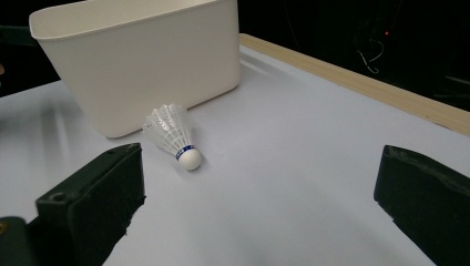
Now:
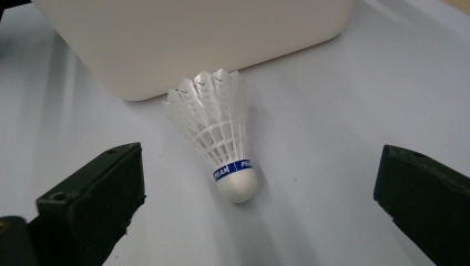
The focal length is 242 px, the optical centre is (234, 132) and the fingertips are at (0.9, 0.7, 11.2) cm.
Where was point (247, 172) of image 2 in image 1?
[193, 150]
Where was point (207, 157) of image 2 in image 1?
[171, 149]
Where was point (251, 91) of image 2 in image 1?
[191, 120]
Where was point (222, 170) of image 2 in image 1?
[180, 151]
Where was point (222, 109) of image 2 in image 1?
[176, 121]
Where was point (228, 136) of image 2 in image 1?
[181, 135]
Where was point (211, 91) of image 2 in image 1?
[168, 113]
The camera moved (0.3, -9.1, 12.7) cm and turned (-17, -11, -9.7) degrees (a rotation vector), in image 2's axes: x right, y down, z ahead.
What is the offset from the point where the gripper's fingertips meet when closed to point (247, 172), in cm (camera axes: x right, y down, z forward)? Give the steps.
Match in image 1: (193, 150)
Lens distortion: small
Corrected for the turn = (193, 150) rotated by (17, 11, 9.7) degrees = (243, 74)
Disparity in y = 74 - 172 = -98 px
Pixels from centre = 74 - 132 = -58 px
Depth = (focal length * move down - pixels from centre * move ahead) / disparity = (242 * (-9.1) - (-58) * 12.7) / (-98) = (-2202.2 - (-736.6)) / (-98) = -1465.6 / (-98) = 15.0 cm
Right of the camera = (x - centre x) * depth / focal length = (247 - 234) * 15.0 / 242 = 0.8 cm
Down from the camera = (y - centre y) * depth / focal length = (172 - 132) * 15.0 / 242 = 2.5 cm
From the fingertips = (right, down, depth) - fingertips = (0.8, 2.5, 15.0) - (0.9, 0.7, 11.2) = (-0.1, 1.8, 3.8) cm
If I closed now, would that point be between the fingertips? no
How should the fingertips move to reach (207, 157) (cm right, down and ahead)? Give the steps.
Match in image 1: (171, 149)
Lens distortion: small
Corrected for the turn = (171, 149) rotated by (17, 11, 9.7) degrees = (222, 70)
Disparity in y = 70 - 157 = -87 px
Pixels from centre = 70 - 132 = -62 px
Depth = (focal length * move down - pixels from centre * move ahead) / disparity = (242 * (-9.1) - (-62) * 12.7) / (-87) = (-2202.2 - (-787.4)) / (-87) = -1414.8 / (-87) = 16.3 cm
Right of the camera = (x - centre x) * depth / focal length = (207 - 234) * 16.3 / 242 = -1.8 cm
Down from the camera = (y - centre y) * depth / focal length = (157 - 132) * 16.3 / 242 = 1.7 cm
From the fingertips = (right, down, depth) - fingertips = (-1.8, 1.7, 16.3) - (0.9, 0.7, 11.2) = (-2.7, 1.0, 5.1) cm
If I closed now, would that point be between the fingertips? no
